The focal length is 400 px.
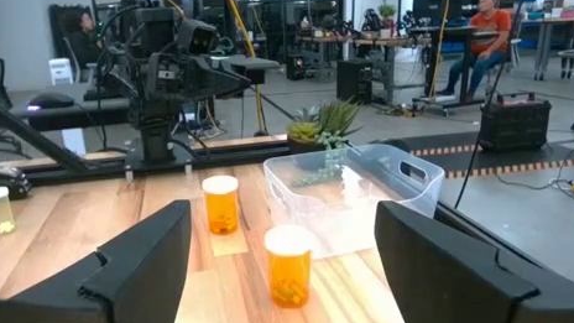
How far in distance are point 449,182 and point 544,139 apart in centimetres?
118.8

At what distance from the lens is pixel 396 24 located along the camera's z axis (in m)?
4.936

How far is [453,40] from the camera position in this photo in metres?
4.498

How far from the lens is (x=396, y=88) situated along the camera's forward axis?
5.270 meters

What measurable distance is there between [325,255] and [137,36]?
1.405ft

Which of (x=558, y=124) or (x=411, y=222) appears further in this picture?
(x=558, y=124)

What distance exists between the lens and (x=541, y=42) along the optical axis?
5246 millimetres

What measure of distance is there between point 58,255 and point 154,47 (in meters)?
0.326

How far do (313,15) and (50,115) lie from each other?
15.884 feet

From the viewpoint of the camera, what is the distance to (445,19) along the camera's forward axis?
4.496m

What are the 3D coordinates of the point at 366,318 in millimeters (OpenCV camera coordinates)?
(71, 142, 375)

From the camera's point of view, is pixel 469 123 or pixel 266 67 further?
pixel 469 123

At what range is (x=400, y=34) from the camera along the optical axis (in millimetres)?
4885

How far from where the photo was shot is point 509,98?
11.366 ft

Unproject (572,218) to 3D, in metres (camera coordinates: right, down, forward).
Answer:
(1.605, 0.318, 2.421)

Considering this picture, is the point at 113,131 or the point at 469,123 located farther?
the point at 469,123

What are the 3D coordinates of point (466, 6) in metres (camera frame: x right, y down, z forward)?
(2.195, -1.904, 5.048)

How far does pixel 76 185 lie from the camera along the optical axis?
0.676 meters

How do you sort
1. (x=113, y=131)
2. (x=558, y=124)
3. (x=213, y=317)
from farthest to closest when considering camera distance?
(x=558, y=124), (x=113, y=131), (x=213, y=317)

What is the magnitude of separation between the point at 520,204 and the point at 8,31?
210.10 inches

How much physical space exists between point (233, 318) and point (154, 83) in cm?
31.4

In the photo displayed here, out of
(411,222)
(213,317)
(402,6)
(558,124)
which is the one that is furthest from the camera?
(402,6)

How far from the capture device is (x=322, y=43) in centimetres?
568.1
